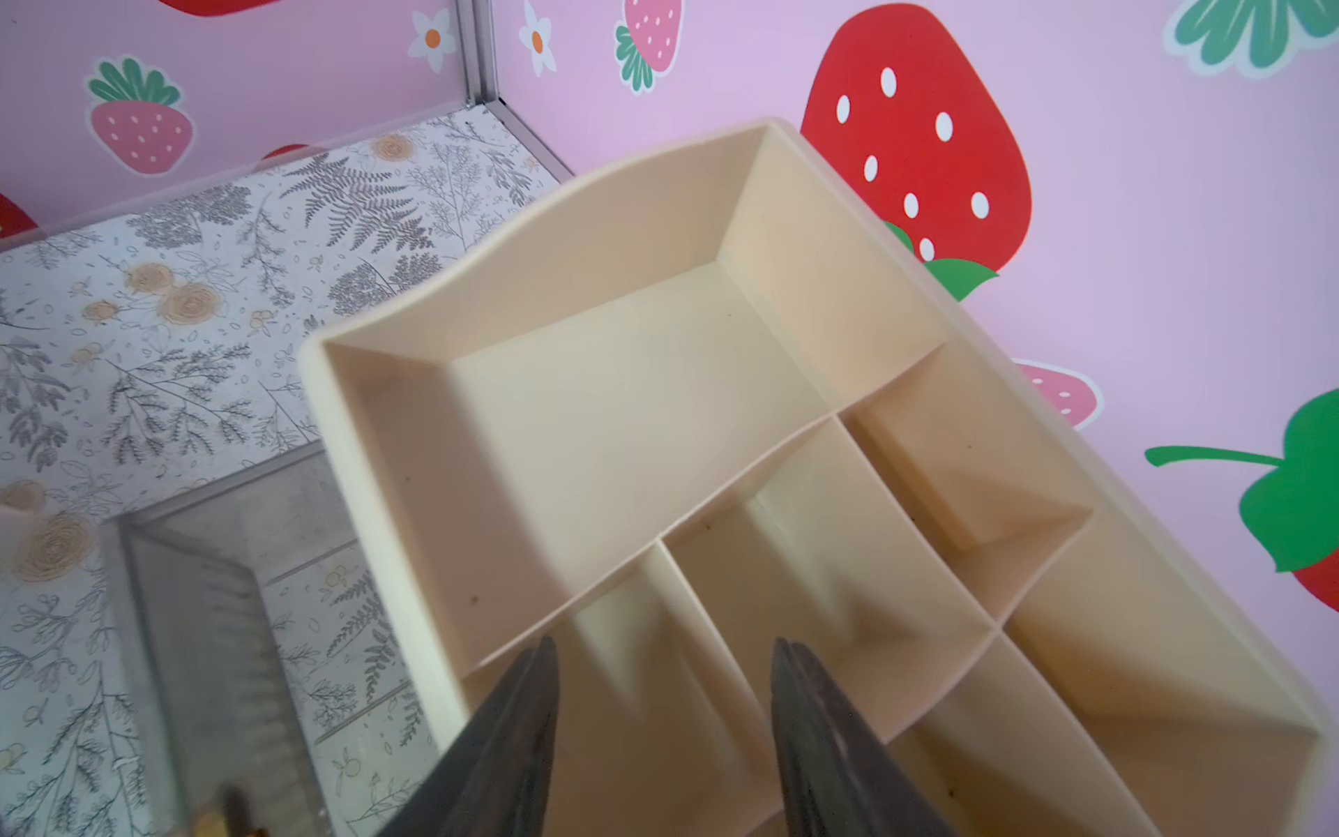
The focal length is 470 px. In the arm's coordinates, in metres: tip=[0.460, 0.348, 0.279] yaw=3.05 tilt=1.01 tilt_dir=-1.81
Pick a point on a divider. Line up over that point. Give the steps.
Divider: at (797, 591)
Where the gripper would land: (572, 694)
Error right in the picture ≈ 0.059 m
Error up in the picture ≈ 0.027 m
Picture right, in the arm's axes = (cos(yaw), sin(yaw)) = (cos(3.05), sin(3.05)) = (-0.996, 0.091)
Picture up, in the arm's axes = (-sin(yaw), cos(yaw)) = (-0.091, -0.996)
Move = error right · picture right + error up · picture up = 0.059 · (-0.996, 0.091) + 0.027 · (-0.091, -0.996) = (-0.061, -0.022) m
Goal = tip + move = (0.460, 0.348) + (-0.061, -0.022) = (0.399, 0.326) m
Length of the move = √((-0.061)² + (-0.022)²) = 0.065 m
Lined up already (within 0.02 m)? 0.065 ≥ 0.02, so no
